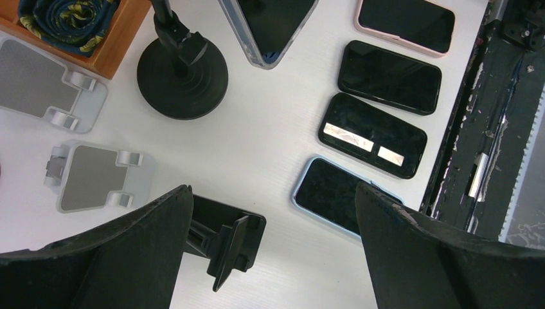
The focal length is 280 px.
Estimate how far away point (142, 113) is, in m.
0.351
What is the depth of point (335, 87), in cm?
38.9
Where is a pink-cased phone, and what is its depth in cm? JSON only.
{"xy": [391, 38], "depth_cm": 39.8}
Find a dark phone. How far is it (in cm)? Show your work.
Position in the image: (383, 76)
Edge pixels: (383, 102), (397, 54)
Apparent size = √((397 − 383)² + (102 − 54)²) = 50 px
Actual size ≈ 7.4 cm
Depth = focal length × actual size / apparent size = 280 × 7.4 / 50 = 41.4 cm
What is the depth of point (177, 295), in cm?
34.3
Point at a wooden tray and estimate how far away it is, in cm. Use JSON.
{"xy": [103, 62], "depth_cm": 31.7}
